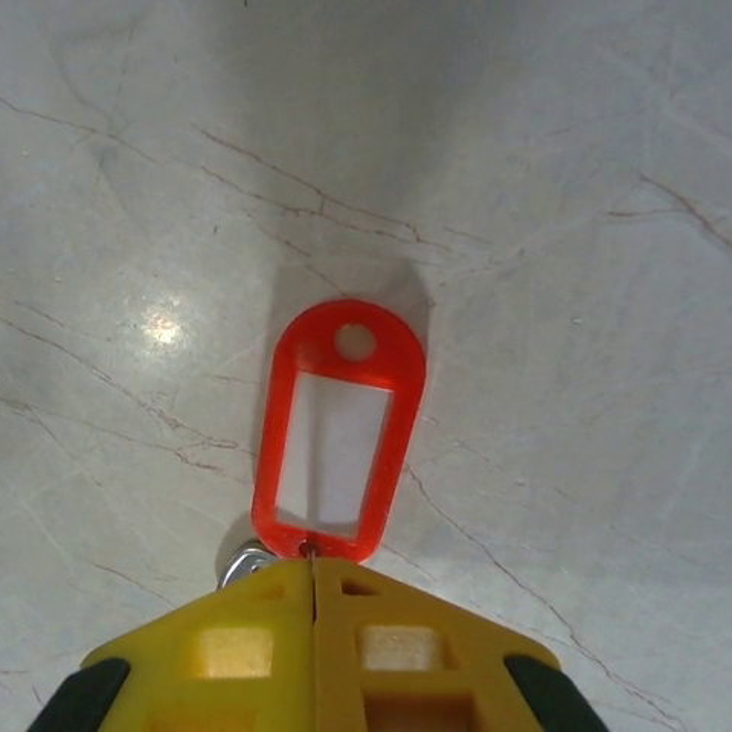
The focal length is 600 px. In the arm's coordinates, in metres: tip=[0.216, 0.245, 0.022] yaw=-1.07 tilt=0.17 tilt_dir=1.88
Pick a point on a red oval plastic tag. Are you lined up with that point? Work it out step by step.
Red oval plastic tag: pixel (339, 443)
Going straight down, the gripper lands at: (323, 546)
Error right in the image ≈ 0.003 m
Error up in the image ≈ 0.021 m
Image right, in the arm's axes = (cos(yaw), sin(yaw)) = (cos(-1.07), sin(-1.07)) = (0.480, -0.877)
Image up, in the arm's axes = (-sin(yaw), cos(yaw)) = (0.877, 0.480)
Move = error right · image right + error up · image up = 0.003 · (0.480, -0.877) + 0.021 · (0.877, 0.480) = (0.020, 0.007) m
New position = tip + move = (0.216, 0.245) + (0.020, 0.007) = (0.236, 0.252) m
Distance to move = √(0.020² + 0.007²) = 0.021 m
Lined up (within 0.02 m)? 0.021 ≥ 0.02, so no
